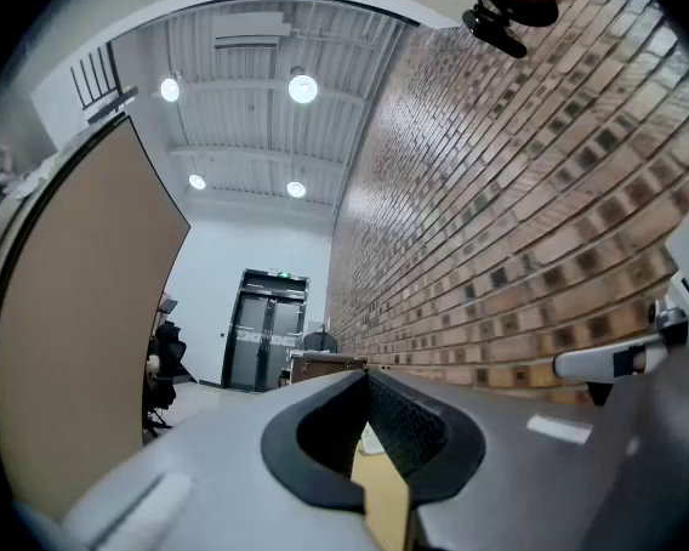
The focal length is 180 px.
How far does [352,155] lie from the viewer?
3999 mm

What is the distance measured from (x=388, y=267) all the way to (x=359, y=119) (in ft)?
12.35

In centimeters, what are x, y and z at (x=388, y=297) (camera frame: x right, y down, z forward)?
(24.7, 12.6, 99.7)

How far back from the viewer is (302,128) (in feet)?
12.05

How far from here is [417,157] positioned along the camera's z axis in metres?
0.87

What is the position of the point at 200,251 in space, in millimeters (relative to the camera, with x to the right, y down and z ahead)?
(-4020, -691, 4480)

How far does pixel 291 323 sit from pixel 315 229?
9.481 ft

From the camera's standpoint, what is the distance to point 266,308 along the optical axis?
14.635 ft

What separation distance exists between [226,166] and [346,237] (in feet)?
14.94

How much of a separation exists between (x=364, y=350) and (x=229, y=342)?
4085 mm

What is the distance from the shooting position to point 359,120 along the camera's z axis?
10.354ft

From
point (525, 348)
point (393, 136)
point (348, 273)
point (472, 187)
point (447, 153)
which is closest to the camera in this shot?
point (525, 348)

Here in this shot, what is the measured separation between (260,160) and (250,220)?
5.674 ft

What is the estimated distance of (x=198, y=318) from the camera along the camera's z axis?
153.01 inches

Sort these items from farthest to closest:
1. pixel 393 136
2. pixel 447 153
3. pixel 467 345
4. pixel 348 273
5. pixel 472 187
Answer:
pixel 348 273 → pixel 393 136 → pixel 447 153 → pixel 472 187 → pixel 467 345

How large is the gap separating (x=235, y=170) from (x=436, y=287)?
20.278ft

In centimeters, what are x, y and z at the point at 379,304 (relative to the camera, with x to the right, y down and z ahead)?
(21.8, 18.1, 113.1)

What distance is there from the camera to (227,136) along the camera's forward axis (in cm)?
363.5

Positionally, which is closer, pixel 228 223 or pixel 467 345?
pixel 467 345

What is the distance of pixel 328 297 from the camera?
422.1cm

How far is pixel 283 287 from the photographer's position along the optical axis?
4.77 metres

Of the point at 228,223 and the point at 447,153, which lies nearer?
the point at 447,153

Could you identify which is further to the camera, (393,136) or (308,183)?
(308,183)
